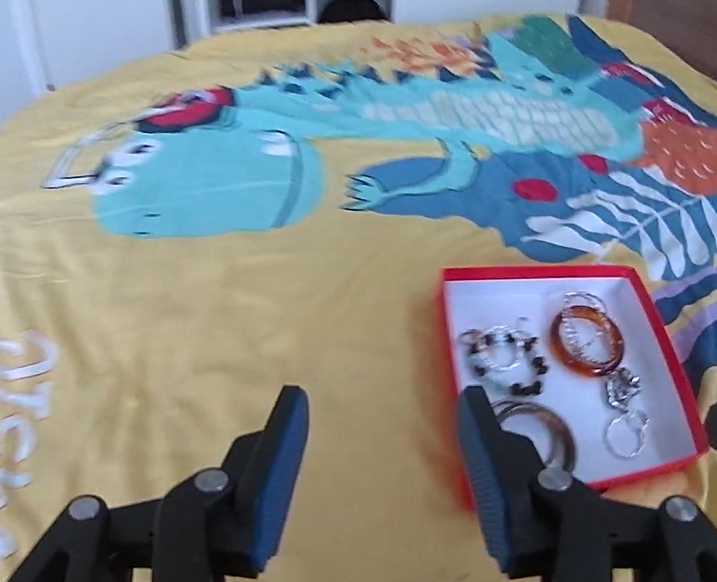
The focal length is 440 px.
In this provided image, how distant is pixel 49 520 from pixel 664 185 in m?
0.83

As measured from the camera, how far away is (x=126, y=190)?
0.54 m

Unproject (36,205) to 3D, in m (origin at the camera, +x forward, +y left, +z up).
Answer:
(0.528, 0.490, 0.125)

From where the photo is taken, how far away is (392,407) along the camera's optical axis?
333 mm

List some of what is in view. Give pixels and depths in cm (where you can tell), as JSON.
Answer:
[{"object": "yellow bedspread", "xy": [174, 316], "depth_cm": 39.4}, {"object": "amber bangle", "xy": [588, 348]}, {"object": "ring", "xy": [626, 416]}, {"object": "red box", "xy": [661, 379], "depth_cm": 31.9}]

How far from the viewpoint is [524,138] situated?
608mm

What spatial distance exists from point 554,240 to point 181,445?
0.41 meters

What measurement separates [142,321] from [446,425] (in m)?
0.29

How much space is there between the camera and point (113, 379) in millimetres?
347

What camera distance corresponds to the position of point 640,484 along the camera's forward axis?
26.9 centimetres

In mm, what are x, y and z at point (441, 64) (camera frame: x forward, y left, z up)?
(831, -169, 478)

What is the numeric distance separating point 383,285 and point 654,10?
131.2 cm

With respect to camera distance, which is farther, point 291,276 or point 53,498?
point 291,276

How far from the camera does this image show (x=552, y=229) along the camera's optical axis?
453 mm

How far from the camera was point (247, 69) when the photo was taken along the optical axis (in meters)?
0.83

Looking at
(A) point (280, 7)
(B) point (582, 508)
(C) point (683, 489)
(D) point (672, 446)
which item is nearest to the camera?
(B) point (582, 508)

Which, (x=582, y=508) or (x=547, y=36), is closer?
(x=582, y=508)

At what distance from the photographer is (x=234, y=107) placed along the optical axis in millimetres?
685
